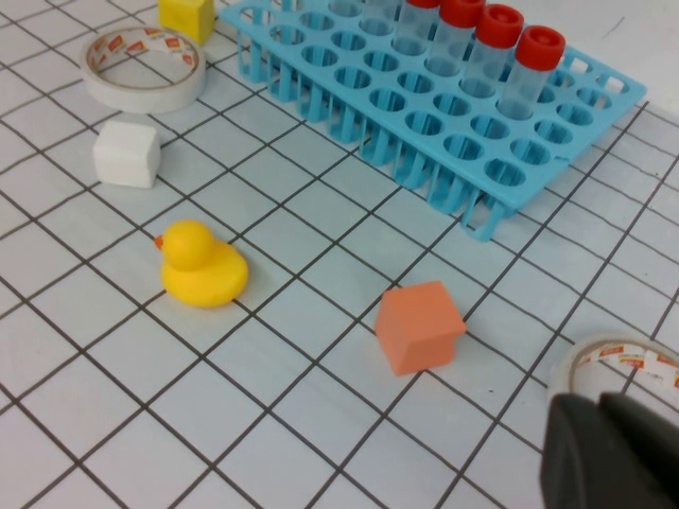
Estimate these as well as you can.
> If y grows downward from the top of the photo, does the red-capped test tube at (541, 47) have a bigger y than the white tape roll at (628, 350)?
no
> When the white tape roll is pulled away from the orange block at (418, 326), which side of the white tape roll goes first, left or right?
right
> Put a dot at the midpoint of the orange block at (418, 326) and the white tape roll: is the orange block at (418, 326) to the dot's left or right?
left
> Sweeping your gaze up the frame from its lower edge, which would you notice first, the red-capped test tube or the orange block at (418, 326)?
the orange block
